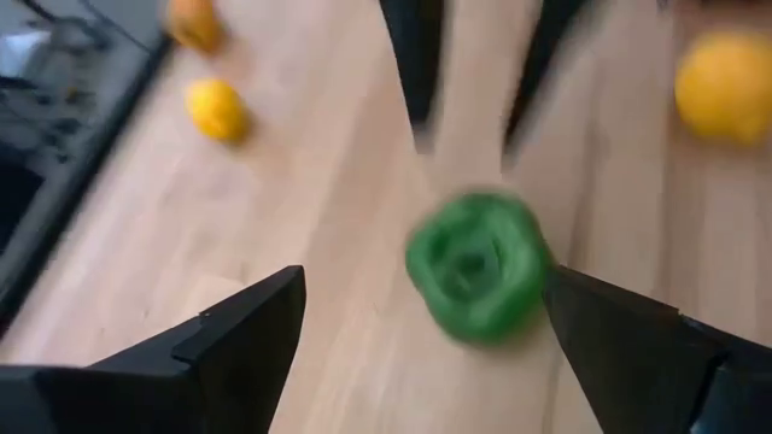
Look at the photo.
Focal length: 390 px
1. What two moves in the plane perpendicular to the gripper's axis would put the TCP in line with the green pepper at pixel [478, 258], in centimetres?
Right 3.3 cm, down 2.7 cm
